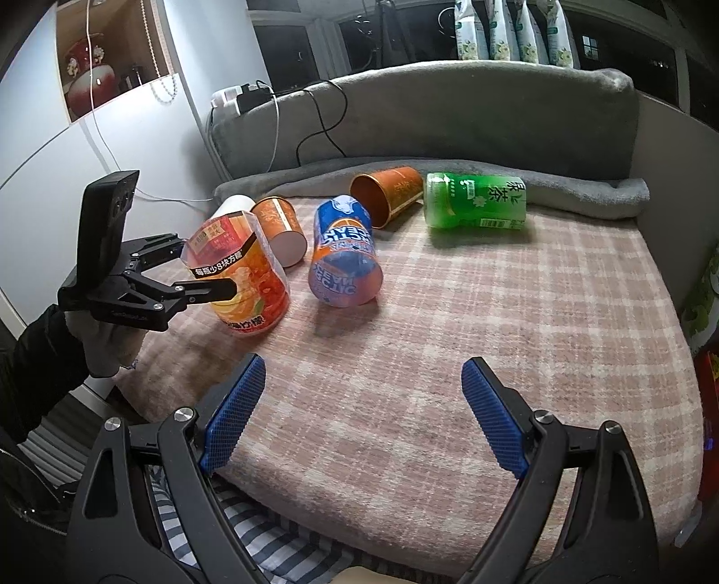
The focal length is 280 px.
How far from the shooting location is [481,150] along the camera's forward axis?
0.35 metres

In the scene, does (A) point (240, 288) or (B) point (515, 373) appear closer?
(B) point (515, 373)

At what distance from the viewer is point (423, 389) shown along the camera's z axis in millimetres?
182

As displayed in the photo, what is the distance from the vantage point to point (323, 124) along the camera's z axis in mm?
422

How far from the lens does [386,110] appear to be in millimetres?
366

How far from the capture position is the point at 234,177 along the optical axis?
1.977ft

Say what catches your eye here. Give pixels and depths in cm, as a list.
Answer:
- blue-orange cup (344,256): 22.5 cm
- green cup (477,202): 27.1 cm

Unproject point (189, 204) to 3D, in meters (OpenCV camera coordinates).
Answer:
(-0.426, -0.198, 0.572)

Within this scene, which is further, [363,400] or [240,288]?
[240,288]

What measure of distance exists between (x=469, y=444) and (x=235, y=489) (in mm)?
177

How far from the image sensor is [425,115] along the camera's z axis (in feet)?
1.14

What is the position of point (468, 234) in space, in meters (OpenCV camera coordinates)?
(0.124, -0.058, 0.302)

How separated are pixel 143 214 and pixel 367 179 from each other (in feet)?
1.68

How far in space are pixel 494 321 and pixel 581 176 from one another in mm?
301

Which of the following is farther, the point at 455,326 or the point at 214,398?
the point at 455,326

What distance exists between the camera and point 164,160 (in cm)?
47.8

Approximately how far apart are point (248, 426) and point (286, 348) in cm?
7.9

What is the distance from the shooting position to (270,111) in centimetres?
43.8
